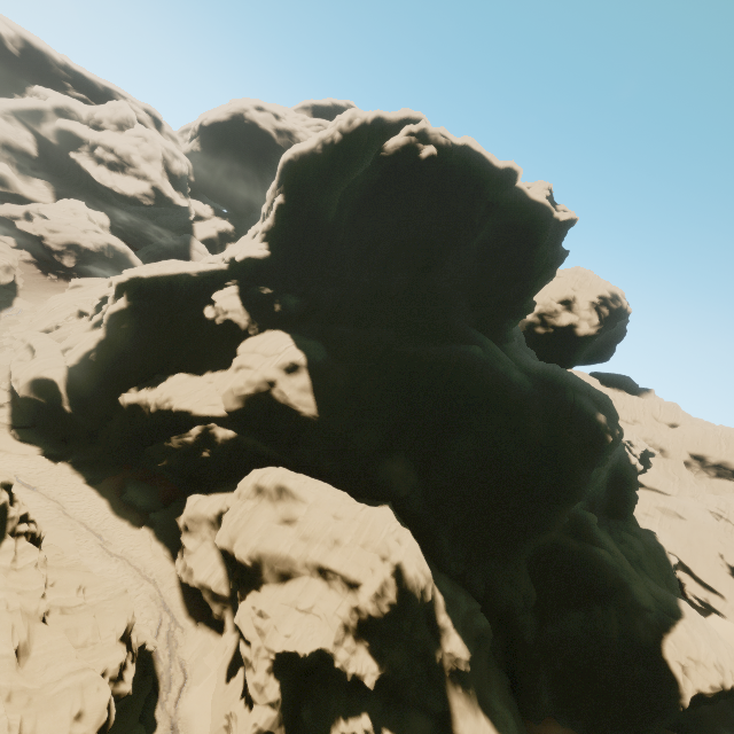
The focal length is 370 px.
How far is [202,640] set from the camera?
23.7m

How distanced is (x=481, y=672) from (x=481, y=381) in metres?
23.7

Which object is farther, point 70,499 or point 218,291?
point 218,291

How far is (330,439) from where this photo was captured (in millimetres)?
32844

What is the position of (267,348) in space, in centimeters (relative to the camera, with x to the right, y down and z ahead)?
(-910, -174, 3366)

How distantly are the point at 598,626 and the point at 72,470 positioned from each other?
4767 centimetres

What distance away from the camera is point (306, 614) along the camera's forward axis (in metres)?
20.5

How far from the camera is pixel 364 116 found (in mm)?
35031

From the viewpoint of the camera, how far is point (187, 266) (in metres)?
35.8

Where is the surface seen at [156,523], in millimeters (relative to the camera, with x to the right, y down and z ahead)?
(-17266, 12844, 30109)

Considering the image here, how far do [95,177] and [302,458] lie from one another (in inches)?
3112

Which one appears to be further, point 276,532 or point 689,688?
point 689,688

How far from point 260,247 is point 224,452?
70.1 feet

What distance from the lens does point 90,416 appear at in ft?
115

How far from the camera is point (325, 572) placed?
73.3 ft

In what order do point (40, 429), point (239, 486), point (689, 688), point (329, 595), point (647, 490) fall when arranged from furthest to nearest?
point (647, 490) > point (40, 429) > point (689, 688) > point (239, 486) > point (329, 595)

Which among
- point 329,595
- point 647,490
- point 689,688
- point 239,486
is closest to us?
point 329,595

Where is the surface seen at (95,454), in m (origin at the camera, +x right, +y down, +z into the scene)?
(-25.17, 8.14, 34.06)

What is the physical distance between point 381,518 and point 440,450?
13000 millimetres

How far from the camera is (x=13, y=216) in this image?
188ft

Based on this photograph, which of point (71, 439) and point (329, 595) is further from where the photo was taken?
point (71, 439)

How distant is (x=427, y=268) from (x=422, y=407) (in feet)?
47.4

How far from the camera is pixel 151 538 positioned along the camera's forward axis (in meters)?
28.9
